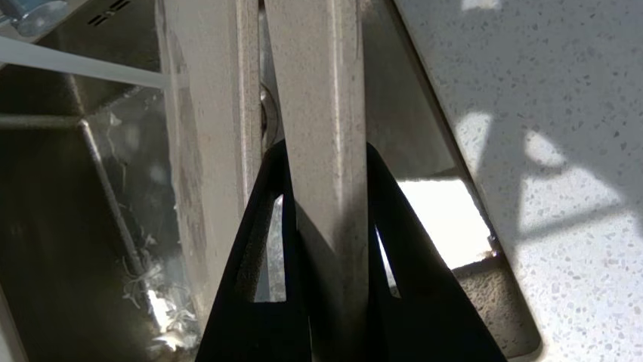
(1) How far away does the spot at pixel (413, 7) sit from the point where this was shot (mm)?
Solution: 332
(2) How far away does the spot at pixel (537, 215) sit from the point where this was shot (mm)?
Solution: 325
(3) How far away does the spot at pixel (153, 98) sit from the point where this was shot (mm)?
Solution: 658
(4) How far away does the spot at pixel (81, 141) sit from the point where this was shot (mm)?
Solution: 697
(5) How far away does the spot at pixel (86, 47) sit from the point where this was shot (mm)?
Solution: 469
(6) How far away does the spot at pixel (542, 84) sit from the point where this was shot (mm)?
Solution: 314
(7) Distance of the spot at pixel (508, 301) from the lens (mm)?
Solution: 338
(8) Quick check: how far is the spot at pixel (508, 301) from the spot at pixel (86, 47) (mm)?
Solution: 448
